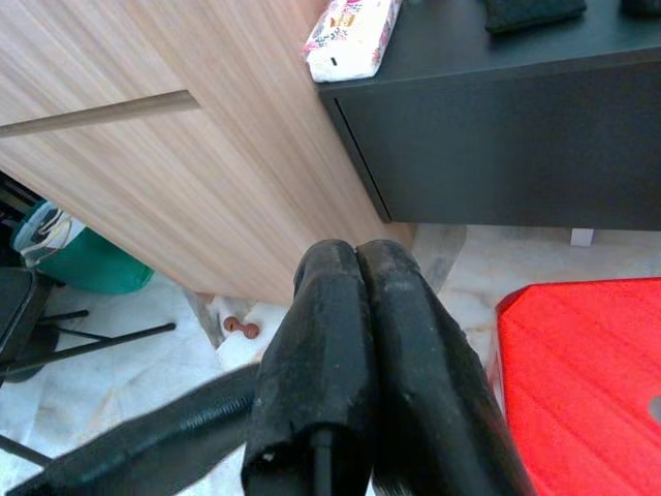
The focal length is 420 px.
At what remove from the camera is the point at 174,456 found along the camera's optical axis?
10.7 cm

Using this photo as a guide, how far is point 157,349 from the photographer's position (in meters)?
1.177

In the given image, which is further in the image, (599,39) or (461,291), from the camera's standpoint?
(461,291)

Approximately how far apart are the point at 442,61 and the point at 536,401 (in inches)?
15.96

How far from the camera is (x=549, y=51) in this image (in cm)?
46.9

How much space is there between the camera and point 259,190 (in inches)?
21.63

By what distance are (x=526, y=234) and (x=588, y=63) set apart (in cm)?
58.4

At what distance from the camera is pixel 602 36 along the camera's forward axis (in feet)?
1.479

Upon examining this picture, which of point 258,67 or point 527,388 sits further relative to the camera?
point 258,67

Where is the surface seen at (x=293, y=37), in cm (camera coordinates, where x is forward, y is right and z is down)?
(54.7, -5.2, -26.9)

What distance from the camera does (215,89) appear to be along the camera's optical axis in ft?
1.451

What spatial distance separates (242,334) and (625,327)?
2.903 ft

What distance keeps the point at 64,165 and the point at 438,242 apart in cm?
80.3

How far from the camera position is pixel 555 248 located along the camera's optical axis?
36.73 inches

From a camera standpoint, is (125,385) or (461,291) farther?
(125,385)

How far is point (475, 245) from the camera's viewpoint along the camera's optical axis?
1.007 meters

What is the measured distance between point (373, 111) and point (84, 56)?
1.156 ft

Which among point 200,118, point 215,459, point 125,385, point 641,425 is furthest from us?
point 125,385

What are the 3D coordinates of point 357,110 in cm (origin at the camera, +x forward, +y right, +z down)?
(59.7, 3.5, -18.9)

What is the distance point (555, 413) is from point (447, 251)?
0.654 metres

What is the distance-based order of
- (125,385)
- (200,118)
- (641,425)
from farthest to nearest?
(125,385) > (200,118) > (641,425)

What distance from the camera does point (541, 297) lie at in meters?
0.453

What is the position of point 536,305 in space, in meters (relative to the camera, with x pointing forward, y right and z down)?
(0.450, 0.219, 0.067)
